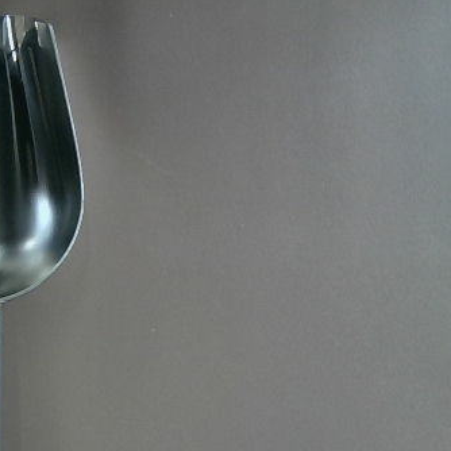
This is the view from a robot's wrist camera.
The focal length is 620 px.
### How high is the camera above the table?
The camera is at 0.32 m.

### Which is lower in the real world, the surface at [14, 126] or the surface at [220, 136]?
The surface at [220, 136] is lower.

